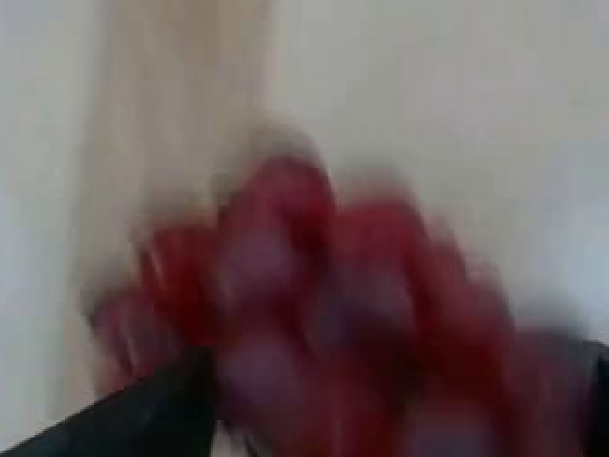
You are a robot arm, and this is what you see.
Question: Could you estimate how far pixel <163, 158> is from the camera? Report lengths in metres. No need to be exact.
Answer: 0.15 m

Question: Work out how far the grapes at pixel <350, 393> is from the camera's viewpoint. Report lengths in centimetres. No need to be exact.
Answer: 10 cm

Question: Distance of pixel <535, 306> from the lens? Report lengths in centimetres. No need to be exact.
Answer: 13 cm

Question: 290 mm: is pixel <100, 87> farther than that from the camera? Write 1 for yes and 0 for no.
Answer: 0

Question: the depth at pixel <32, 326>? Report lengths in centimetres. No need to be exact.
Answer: 15 cm

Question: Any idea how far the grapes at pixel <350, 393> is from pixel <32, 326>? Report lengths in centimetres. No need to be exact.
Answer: 9 cm

